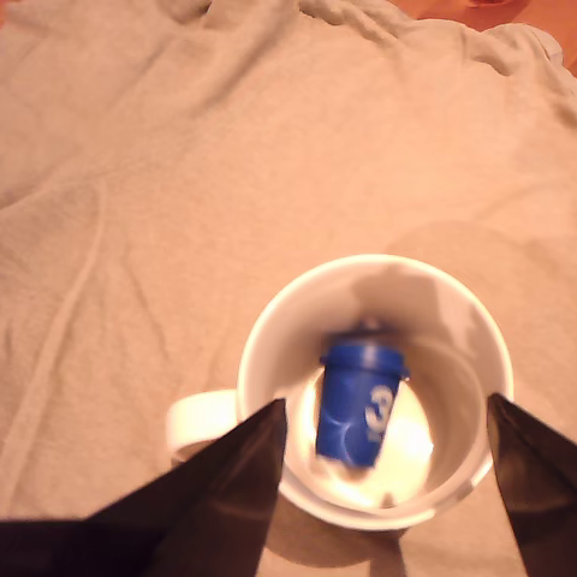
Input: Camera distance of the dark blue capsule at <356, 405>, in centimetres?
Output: The dark blue capsule at <356, 405> sits about 18 centimetres away.
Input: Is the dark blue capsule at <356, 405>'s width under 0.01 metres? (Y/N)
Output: N.
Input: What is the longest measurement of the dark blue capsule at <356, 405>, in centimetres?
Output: around 4 centimetres
